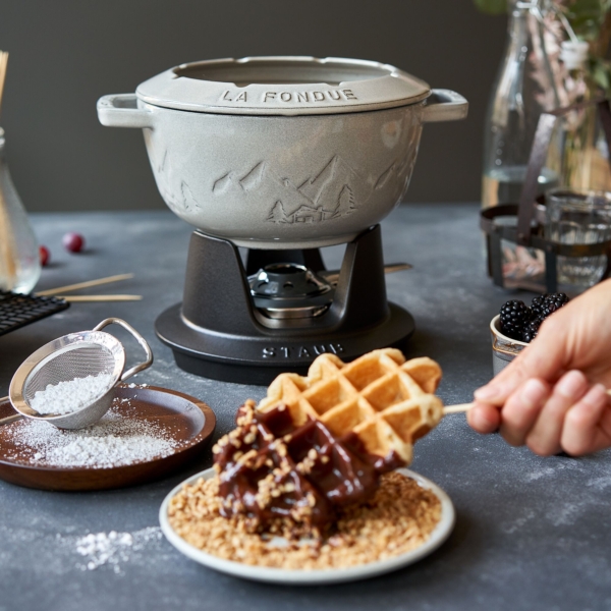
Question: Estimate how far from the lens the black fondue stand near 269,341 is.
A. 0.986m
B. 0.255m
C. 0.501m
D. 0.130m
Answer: A

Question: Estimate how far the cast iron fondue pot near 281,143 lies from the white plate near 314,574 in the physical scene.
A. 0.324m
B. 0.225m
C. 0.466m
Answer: A

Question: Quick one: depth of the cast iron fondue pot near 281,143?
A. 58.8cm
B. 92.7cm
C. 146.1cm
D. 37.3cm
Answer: B

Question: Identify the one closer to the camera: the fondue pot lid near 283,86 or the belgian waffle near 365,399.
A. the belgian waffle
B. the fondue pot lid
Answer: A

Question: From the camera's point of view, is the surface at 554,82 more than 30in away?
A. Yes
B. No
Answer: A

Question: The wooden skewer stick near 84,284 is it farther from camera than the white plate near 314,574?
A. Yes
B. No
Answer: A

